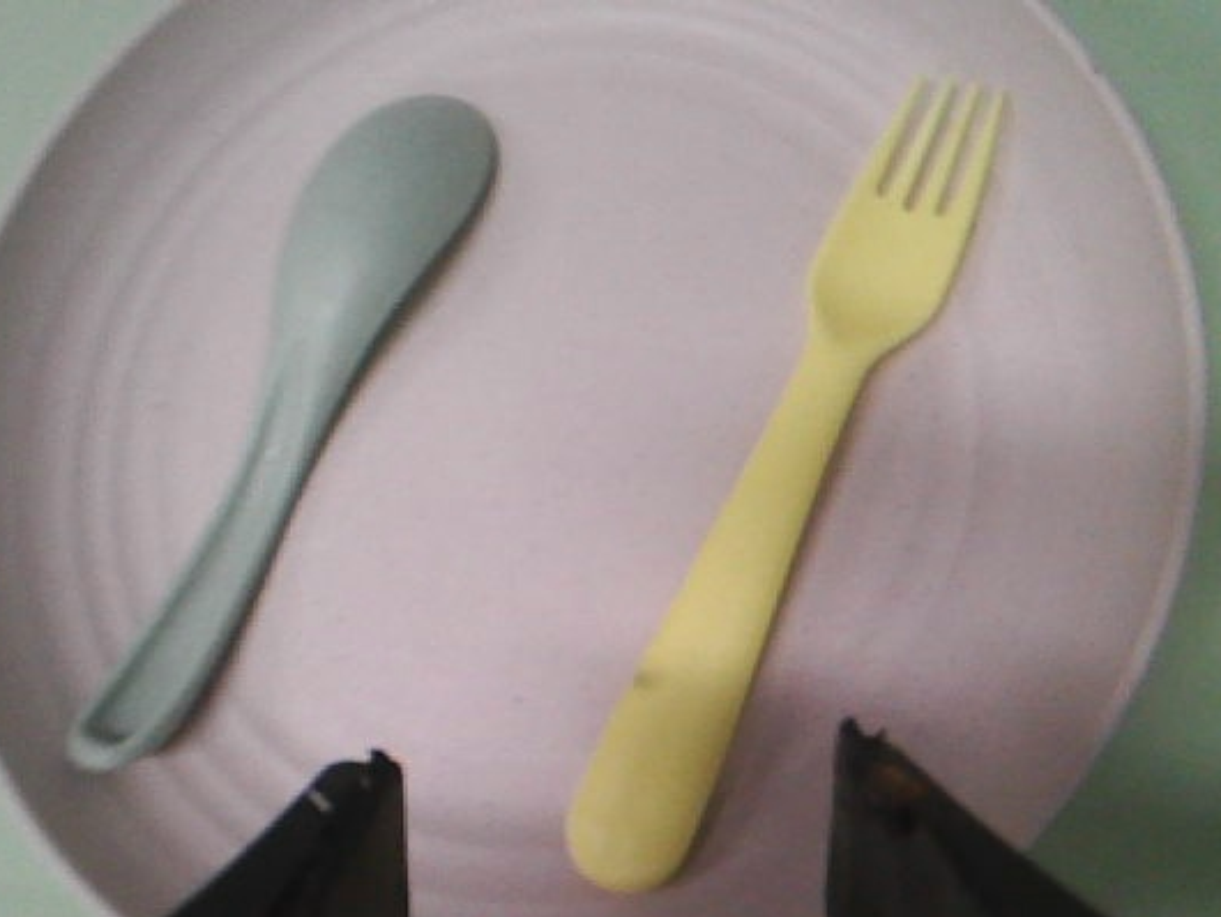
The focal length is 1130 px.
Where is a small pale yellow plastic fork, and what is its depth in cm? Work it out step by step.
Position in the image: (890, 252)
Opposite edges: (607, 888), (963, 90)
Apparent size = √((963 − 607)² + (888 − 90)²) = 874 px
Real size ≈ 16.0 cm
Depth = focal length × real size ÷ apparent size = 1130 × 16.0 ÷ 874 = 20.7 cm
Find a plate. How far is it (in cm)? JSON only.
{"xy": [533, 459], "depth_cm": 22.3}
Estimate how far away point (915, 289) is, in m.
0.214
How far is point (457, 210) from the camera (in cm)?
23.0
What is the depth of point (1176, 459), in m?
0.181
